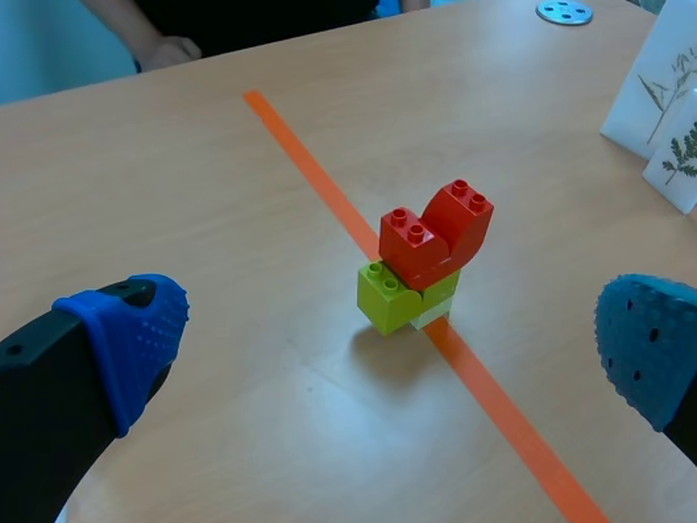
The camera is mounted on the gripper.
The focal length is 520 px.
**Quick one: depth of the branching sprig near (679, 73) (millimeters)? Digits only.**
455

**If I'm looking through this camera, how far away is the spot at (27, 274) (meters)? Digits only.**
0.397

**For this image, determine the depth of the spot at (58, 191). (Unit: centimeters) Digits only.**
45.9

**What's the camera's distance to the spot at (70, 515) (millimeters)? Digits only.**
284

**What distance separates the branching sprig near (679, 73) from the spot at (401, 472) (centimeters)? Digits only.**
42.0

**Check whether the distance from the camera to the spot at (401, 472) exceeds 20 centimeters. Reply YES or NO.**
YES

